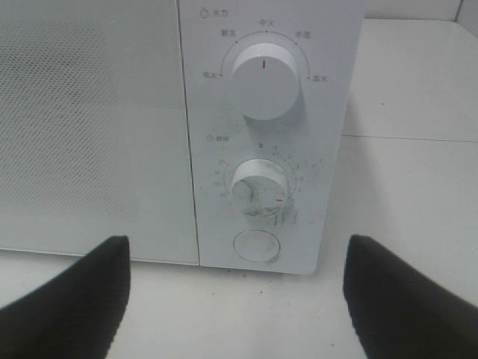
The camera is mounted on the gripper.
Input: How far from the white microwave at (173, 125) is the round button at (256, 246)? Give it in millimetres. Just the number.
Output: 116
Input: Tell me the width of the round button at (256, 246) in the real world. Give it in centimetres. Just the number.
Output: 3.5
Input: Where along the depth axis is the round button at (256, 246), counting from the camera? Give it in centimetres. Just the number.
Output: 28.6
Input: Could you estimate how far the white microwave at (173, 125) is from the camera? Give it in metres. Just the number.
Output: 0.232
